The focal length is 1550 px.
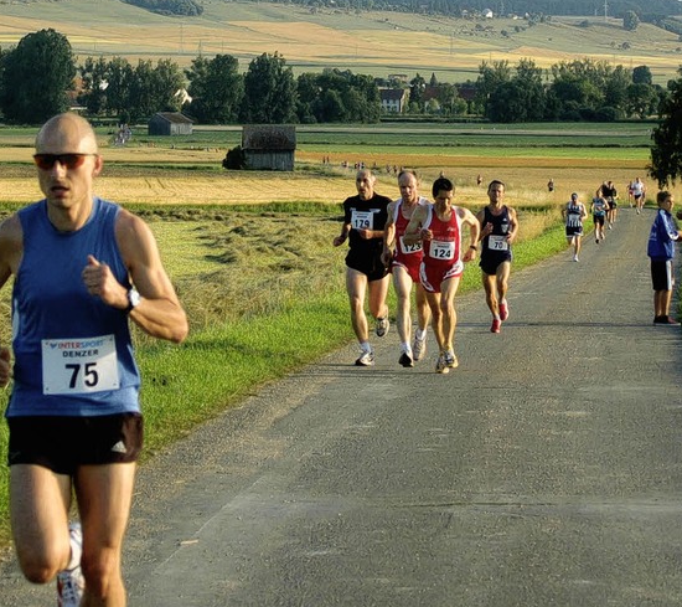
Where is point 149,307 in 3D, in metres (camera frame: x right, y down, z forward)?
(-0.66, 0.01, 5.31)

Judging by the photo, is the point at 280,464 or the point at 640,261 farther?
the point at 640,261

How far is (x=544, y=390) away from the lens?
13.6 meters

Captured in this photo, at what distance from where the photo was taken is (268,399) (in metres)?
12.9

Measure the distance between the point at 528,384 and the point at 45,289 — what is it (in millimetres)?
9125

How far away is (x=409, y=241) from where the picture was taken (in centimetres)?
1516

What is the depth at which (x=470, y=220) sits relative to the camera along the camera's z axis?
634 inches

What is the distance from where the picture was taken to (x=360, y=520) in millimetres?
8163

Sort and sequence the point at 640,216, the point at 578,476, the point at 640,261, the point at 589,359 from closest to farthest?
the point at 578,476 < the point at 589,359 < the point at 640,261 < the point at 640,216

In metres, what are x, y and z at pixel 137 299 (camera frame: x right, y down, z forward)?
(-0.69, -0.01, 5.26)

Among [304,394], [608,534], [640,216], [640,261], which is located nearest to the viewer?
[608,534]

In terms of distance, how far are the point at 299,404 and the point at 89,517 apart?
7.26m

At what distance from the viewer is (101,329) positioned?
5.42 metres

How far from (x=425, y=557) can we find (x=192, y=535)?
4.12 ft

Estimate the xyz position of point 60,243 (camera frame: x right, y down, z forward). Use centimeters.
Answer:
(-98, -21, 538)

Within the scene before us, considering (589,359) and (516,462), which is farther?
(589,359)

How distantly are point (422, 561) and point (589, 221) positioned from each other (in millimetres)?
56374

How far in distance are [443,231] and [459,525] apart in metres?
7.51

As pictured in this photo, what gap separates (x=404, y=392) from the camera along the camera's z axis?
13449 mm

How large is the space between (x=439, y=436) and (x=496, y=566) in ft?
12.9

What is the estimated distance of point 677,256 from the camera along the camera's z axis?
40574mm

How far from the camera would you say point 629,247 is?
4344cm

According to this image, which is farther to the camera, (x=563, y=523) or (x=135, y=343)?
(x=135, y=343)
